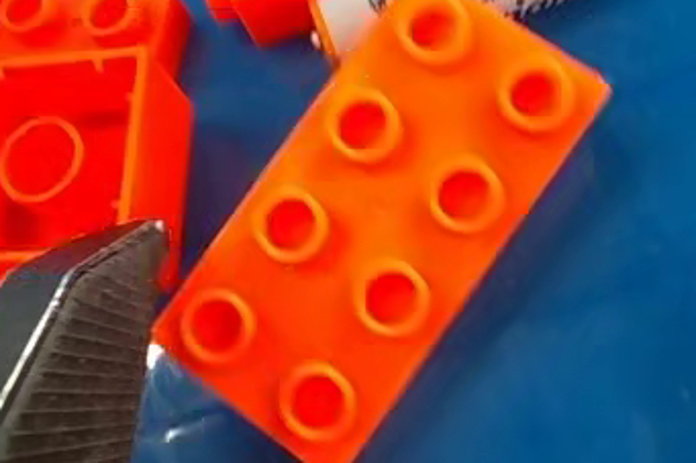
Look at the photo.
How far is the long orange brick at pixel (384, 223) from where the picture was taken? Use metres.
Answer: 0.105
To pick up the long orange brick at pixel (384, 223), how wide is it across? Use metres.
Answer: 0.031
